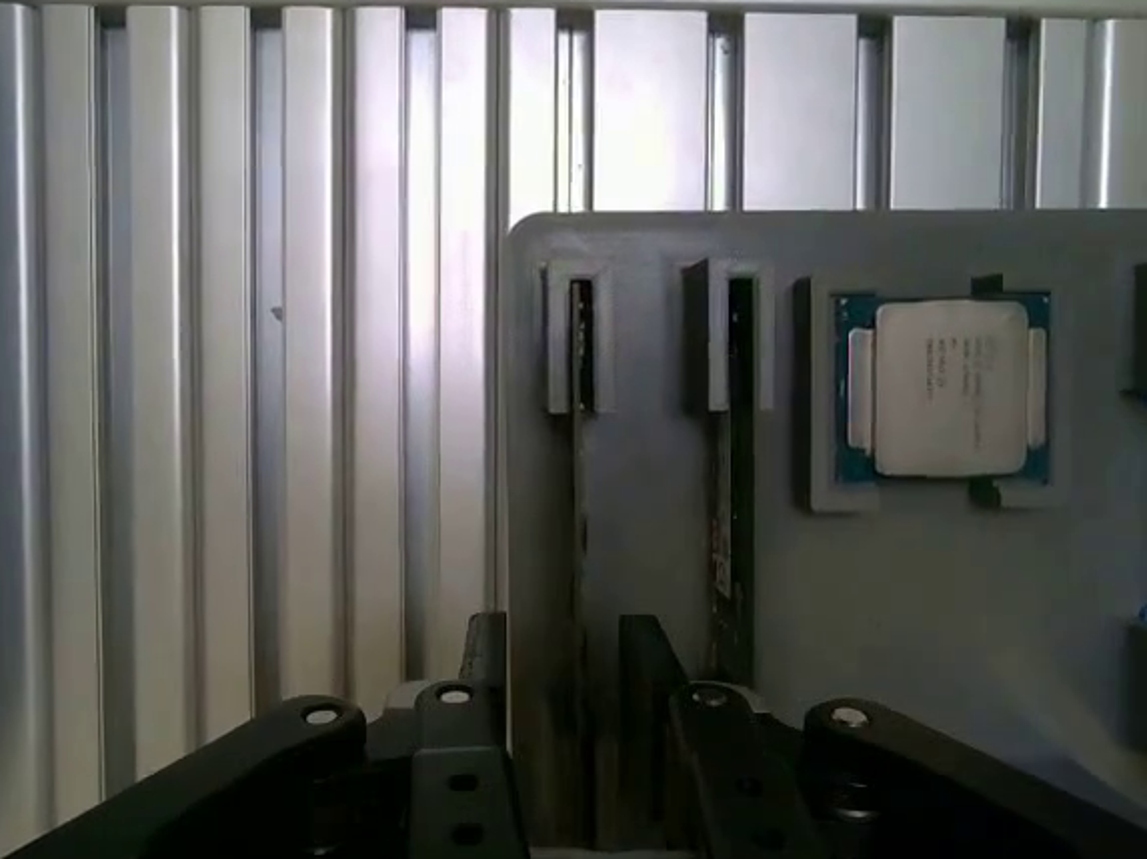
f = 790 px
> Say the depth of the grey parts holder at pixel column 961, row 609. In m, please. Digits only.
0.204
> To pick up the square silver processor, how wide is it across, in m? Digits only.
0.038
